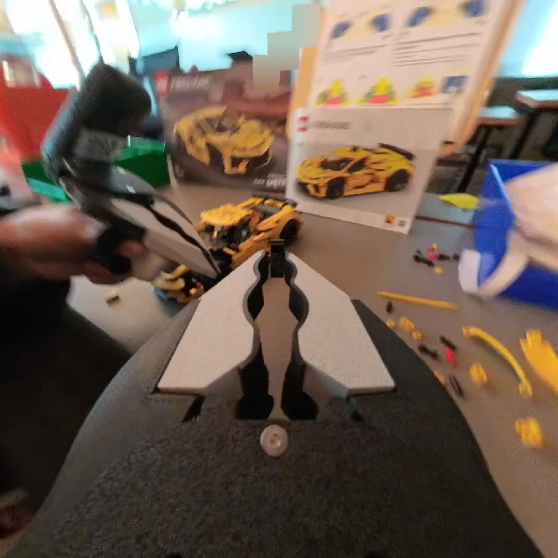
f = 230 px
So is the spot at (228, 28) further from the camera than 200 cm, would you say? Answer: yes
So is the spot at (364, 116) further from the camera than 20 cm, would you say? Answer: yes
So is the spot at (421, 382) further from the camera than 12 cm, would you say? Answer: no
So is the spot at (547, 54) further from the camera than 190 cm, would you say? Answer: yes
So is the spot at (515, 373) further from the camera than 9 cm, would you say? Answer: yes
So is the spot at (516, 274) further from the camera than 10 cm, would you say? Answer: yes
